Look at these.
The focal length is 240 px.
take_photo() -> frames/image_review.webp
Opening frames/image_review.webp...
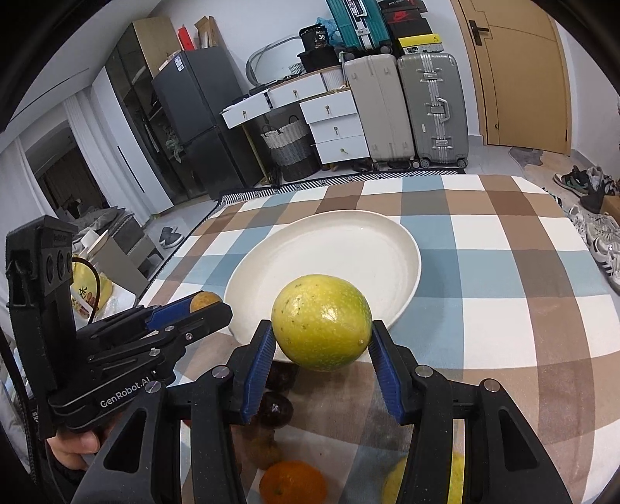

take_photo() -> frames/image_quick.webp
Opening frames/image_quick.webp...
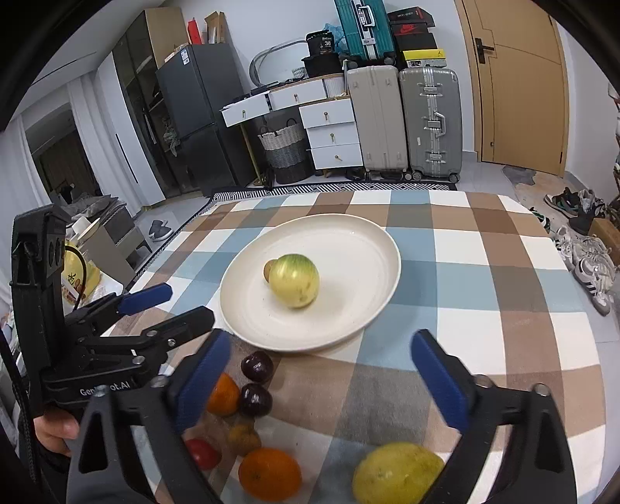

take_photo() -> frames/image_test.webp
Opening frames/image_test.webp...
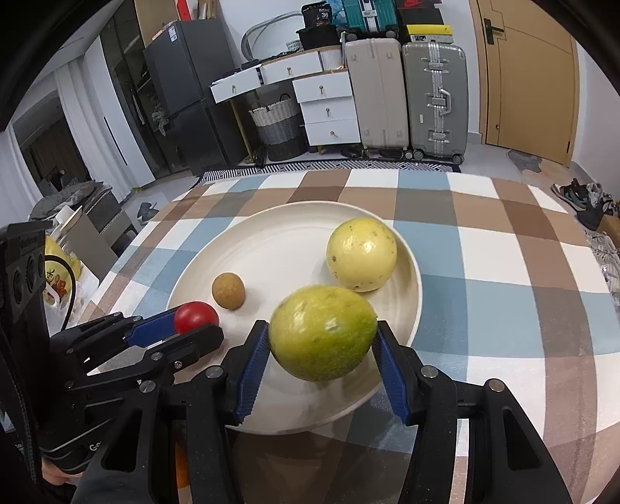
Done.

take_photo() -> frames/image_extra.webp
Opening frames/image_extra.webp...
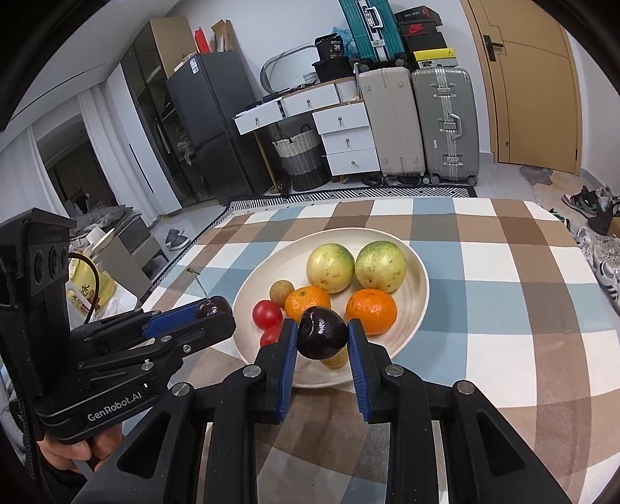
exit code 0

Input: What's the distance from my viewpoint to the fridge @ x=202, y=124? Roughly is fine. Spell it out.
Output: Six feet.
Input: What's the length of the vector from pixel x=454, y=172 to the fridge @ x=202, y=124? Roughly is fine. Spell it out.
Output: Seven feet.
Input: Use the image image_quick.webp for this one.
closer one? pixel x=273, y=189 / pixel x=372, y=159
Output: Pixel x=372, y=159.
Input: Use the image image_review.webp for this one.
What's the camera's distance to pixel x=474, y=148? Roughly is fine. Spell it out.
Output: Five feet.
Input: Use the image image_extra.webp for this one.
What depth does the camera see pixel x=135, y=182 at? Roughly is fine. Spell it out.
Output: Nine feet.
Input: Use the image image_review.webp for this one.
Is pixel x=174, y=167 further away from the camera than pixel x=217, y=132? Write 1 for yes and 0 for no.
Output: 1
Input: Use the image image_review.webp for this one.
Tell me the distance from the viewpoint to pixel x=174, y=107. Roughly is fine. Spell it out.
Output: Five feet.
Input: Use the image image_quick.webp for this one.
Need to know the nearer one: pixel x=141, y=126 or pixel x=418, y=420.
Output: Pixel x=418, y=420.
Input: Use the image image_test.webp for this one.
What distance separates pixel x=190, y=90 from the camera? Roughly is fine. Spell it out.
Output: Five feet.
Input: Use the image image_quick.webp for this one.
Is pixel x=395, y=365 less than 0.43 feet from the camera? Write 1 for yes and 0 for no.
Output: 0
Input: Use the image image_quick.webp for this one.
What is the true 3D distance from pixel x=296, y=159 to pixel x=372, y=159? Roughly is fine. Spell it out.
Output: Two feet.
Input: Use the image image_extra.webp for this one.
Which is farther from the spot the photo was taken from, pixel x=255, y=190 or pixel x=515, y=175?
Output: Pixel x=255, y=190.
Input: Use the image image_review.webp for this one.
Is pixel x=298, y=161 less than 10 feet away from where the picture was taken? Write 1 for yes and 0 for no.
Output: 1
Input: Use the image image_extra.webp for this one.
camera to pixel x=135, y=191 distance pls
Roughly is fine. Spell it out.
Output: Nine feet.
